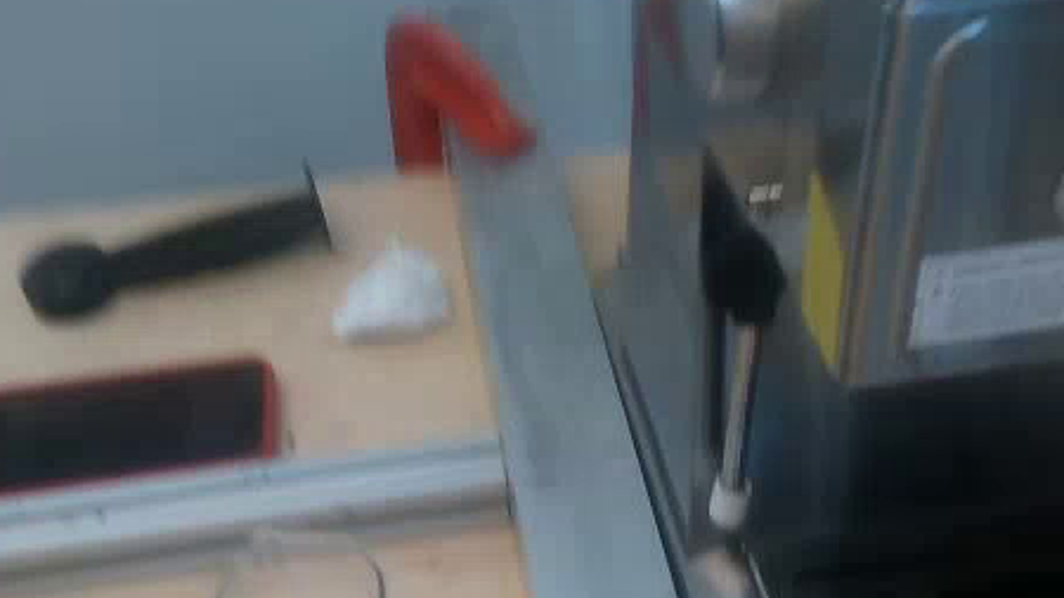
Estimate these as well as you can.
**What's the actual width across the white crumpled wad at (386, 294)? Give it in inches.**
2.0 in

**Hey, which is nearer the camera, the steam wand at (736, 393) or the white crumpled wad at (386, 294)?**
the steam wand

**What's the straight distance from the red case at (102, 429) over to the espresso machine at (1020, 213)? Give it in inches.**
17.6 in

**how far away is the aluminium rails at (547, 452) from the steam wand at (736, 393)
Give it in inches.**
4.7 in

